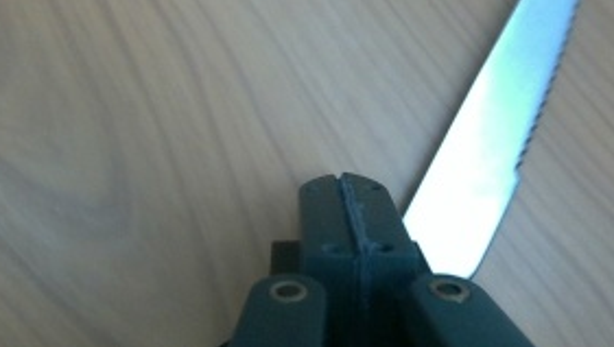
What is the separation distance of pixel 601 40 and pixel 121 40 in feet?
0.387

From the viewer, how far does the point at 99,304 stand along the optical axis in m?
0.111

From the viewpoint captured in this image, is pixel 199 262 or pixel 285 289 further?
pixel 199 262

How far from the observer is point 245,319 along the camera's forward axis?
63 millimetres

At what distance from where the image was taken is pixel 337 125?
0.379 ft

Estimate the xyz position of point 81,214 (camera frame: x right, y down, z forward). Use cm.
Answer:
(-5.4, 1.0, 11.2)

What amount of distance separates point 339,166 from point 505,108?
43 millimetres

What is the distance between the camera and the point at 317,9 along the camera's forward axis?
118 mm

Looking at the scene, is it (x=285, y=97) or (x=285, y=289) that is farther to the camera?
(x=285, y=97)

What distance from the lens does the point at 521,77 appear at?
0.383 ft

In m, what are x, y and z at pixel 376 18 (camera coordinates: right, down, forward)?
(0.017, -0.038, 0.118)

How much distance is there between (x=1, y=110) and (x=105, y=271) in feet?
0.157

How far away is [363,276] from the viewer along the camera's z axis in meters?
0.074

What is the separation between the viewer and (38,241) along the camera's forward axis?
0.112 metres

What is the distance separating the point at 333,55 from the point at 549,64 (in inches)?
2.07

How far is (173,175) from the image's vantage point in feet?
0.373
